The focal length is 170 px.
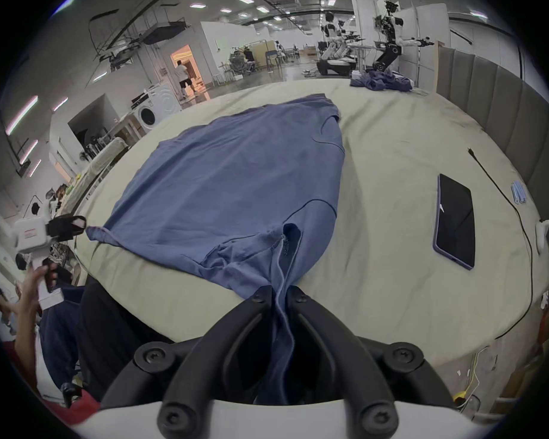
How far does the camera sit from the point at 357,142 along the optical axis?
0.279 meters

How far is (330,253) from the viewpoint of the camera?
175 mm

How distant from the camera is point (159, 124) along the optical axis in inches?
37.43

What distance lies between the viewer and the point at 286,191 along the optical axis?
0.769 feet

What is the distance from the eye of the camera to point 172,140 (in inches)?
20.37

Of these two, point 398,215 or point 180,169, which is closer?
point 398,215

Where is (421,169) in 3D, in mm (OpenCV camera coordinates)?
(255, -87, 212)

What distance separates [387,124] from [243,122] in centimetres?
38.0

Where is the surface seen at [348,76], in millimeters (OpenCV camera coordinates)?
(1527, -2967, 2467)

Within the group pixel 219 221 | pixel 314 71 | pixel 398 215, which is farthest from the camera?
pixel 314 71

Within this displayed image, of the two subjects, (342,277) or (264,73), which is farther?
(264,73)

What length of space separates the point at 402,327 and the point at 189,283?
0.798 ft

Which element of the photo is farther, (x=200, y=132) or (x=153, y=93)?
(x=153, y=93)

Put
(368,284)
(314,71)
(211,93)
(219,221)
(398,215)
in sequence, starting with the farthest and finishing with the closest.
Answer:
(211,93)
(314,71)
(219,221)
(398,215)
(368,284)

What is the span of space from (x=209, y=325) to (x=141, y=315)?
12.3cm

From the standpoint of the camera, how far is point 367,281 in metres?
0.148

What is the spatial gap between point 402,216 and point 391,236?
0.039 m

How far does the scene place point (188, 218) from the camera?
0.808 ft

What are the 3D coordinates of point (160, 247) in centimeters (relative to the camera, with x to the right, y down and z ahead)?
(-17.6, 4.4, 22.2)

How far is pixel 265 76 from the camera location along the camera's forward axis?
12.688 ft

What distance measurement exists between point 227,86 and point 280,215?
5950 mm

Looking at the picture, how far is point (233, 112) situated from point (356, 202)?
22.22 inches

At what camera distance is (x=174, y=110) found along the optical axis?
7.332ft
